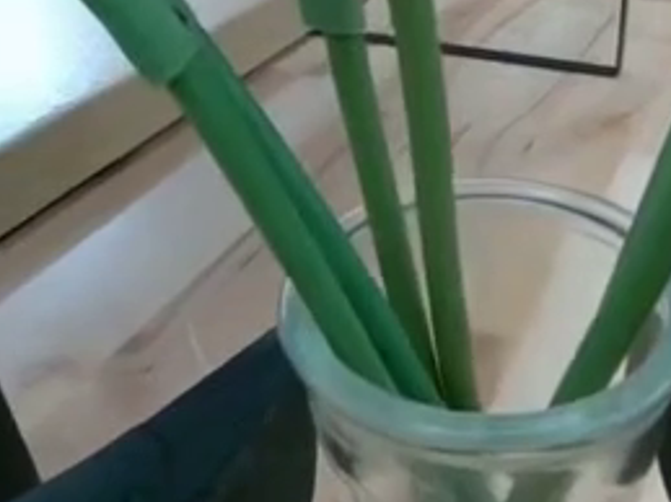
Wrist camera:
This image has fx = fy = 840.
Of the spot at x=22, y=9 and the spot at x=654, y=270, the more remote from the camera is the spot at x=22, y=9.
From the camera's viewpoint, the farther of the spot at x=330, y=389 and the spot at x=42, y=146 is the spot at x=42, y=146.
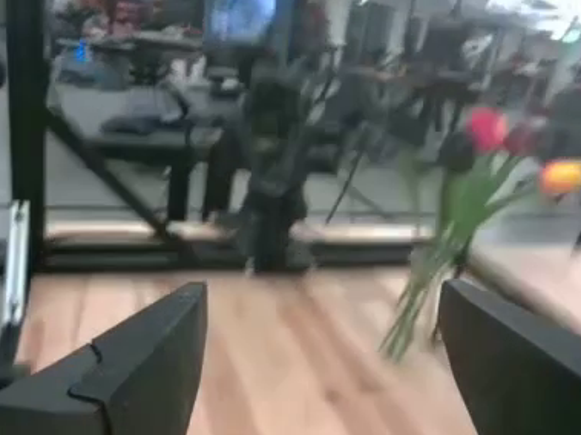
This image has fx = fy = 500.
Of the spot at x=512, y=39 and the spot at x=155, y=228, the more remote from the camera is the spot at x=512, y=39.
From the camera's viewpoint, the farther of the spot at x=172, y=92 and the spot at x=316, y=360 is the spot at x=172, y=92.
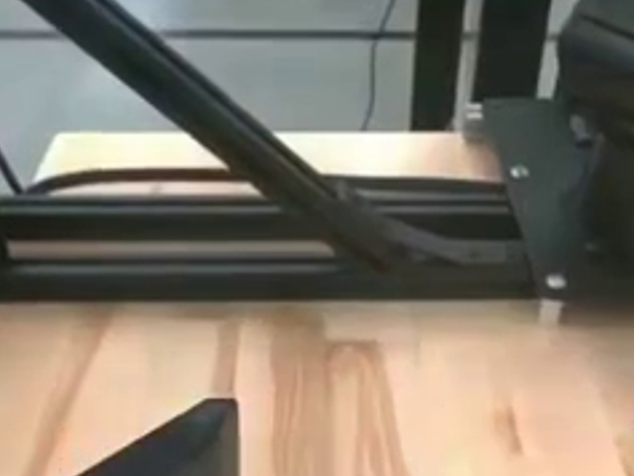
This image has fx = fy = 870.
Of the spot at x=6, y=348 and the spot at x=292, y=54, the more remote from the camera is the spot at x=292, y=54.
From the camera's viewpoint, the farther of the spot at x=584, y=415 and the spot at x=453, y=287 is the spot at x=453, y=287.
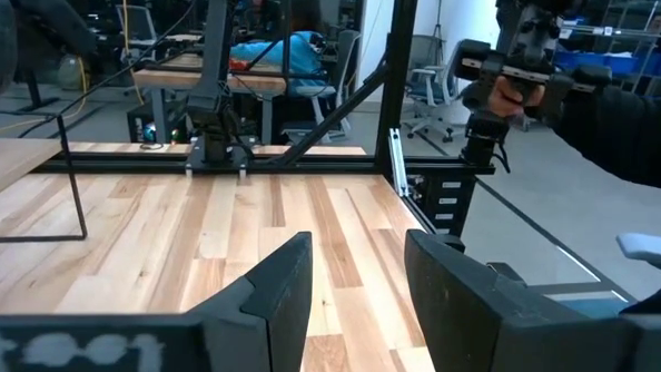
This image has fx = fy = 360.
Of the spot at x=620, y=217 and the spot at x=309, y=221, the more remote from the camera is the spot at x=620, y=217.
From the camera's viewpoint, the farther of the spot at x=490, y=173 and the spot at x=633, y=27 is the spot at x=633, y=27.
